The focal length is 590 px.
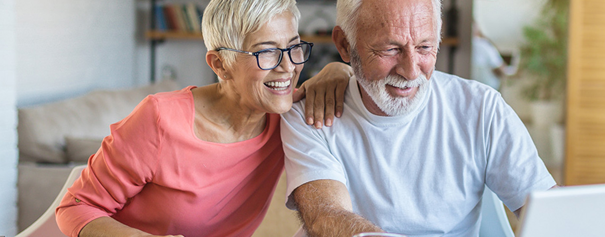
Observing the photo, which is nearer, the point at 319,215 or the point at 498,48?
the point at 319,215

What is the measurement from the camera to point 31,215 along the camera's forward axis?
2.65 m

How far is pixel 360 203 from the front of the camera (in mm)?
1464

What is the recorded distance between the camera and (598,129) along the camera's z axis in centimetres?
384

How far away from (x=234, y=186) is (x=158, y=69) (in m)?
3.97

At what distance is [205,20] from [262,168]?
398 mm

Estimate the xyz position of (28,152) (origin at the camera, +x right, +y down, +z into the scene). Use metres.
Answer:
(-1.26, 0.15, 2.67)

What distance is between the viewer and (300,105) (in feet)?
4.98

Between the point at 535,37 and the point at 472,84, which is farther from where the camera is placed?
the point at 535,37

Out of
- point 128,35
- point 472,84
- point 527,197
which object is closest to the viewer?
point 527,197

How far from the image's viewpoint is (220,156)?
1403 mm

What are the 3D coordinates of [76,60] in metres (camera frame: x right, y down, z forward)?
(-1.45, -0.37, 3.73)

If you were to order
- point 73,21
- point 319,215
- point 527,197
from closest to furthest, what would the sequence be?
point 527,197
point 319,215
point 73,21

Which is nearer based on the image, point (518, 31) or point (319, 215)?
point (319, 215)

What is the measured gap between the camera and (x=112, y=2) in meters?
4.42

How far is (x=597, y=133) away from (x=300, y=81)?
2322 millimetres

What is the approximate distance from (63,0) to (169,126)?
2527 millimetres

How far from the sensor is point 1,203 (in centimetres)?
256

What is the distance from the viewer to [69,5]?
359 centimetres

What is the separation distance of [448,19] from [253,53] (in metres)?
3.93

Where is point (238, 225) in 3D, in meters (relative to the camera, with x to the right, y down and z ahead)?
(-0.16, 0.27, 1.51)

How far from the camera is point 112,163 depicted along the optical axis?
136 centimetres

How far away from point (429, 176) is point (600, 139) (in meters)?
2.90
